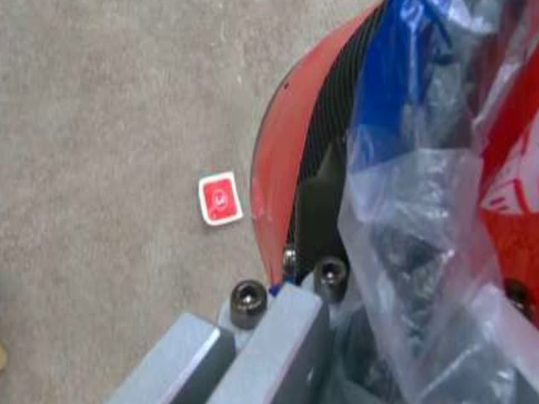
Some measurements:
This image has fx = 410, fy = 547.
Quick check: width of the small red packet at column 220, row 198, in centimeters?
4.9 cm.

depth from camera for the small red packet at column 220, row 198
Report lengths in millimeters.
524 mm.

